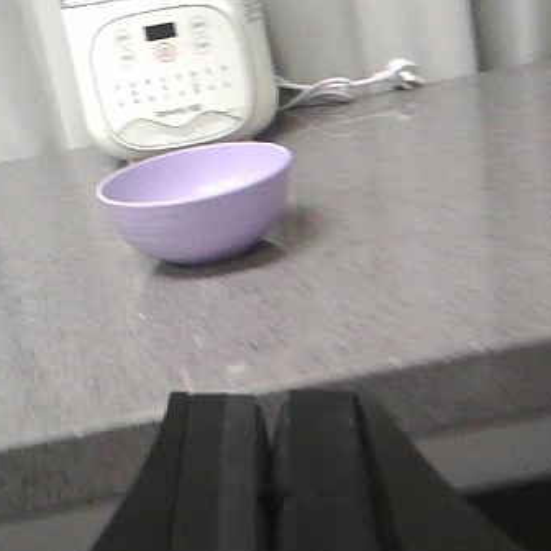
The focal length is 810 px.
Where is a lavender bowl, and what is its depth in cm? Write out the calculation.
Location: (199, 204)
Endpoints: (112, 221), (286, 188)
Span in the image = √((286 − 112)² + (221 − 188)²) = 177 px
Actual span ≈ 11.4 cm
Distance from the camera = focal length × actual span / span in the image = 810 × 11.4 / 177 = 52.2 cm
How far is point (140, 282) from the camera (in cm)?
53.7
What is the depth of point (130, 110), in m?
0.791
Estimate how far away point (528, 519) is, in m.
0.426
